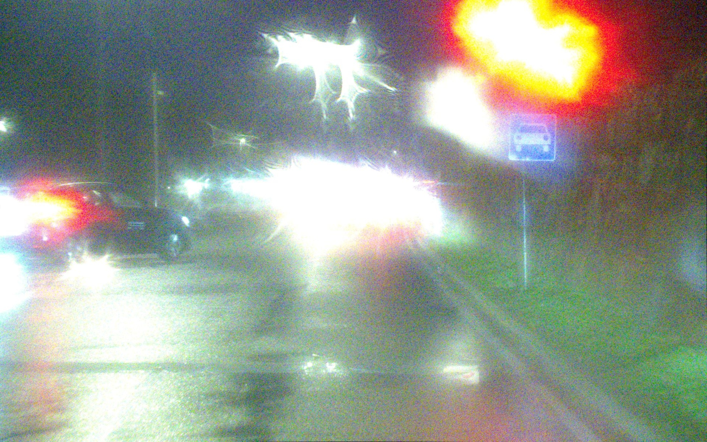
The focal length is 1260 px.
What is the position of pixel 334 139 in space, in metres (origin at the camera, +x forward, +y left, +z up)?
(77.23, 1.03, 4.70)

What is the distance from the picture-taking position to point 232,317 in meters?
14.5

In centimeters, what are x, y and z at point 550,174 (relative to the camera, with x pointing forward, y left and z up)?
(1626, -257, 54)

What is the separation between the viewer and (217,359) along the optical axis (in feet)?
36.4

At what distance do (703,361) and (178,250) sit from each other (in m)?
17.0

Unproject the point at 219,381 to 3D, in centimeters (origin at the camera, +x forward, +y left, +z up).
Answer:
(995, 104, -129)

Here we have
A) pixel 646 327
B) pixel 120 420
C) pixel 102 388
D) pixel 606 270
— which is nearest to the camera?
pixel 120 420

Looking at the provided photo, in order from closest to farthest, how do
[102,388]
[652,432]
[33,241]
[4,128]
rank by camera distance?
[652,432]
[102,388]
[33,241]
[4,128]

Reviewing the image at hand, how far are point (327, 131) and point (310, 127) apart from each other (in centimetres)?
102

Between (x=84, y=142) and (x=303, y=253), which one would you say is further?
(x=303, y=253)

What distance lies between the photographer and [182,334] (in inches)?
516

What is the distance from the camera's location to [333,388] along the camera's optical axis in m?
9.69

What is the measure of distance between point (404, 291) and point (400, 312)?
3079 mm

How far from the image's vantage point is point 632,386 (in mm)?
8821

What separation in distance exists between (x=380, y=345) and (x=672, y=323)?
2798 millimetres

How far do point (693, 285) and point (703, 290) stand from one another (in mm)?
89

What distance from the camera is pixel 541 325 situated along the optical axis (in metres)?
12.8

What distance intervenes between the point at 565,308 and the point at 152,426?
21.4ft

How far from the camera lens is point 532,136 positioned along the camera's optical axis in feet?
53.4

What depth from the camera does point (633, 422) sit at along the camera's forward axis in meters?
7.96

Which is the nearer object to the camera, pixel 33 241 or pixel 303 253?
pixel 33 241

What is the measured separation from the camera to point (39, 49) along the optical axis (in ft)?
84.5

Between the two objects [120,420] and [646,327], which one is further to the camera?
[646,327]
